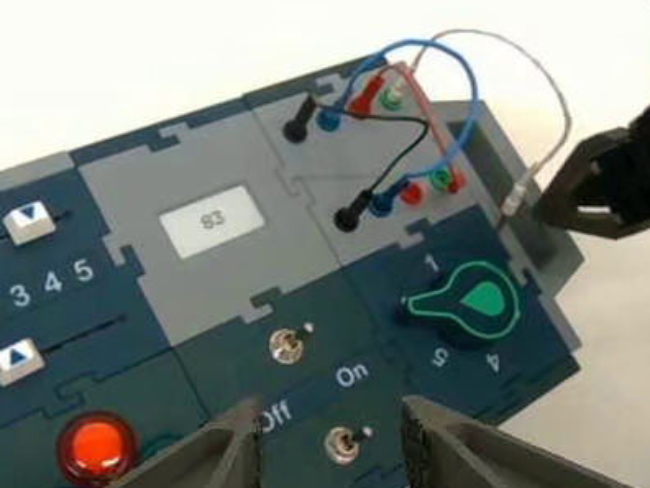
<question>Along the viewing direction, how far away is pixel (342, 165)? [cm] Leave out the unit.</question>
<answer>39.6</answer>
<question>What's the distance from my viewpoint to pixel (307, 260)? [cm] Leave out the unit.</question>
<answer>36.5</answer>
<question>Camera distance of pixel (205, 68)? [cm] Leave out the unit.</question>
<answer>49.6</answer>
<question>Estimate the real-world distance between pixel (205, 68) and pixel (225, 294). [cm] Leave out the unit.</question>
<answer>21.4</answer>
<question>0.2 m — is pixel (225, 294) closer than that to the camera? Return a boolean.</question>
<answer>false</answer>
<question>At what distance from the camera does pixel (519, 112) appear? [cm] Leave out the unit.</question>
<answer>58.8</answer>
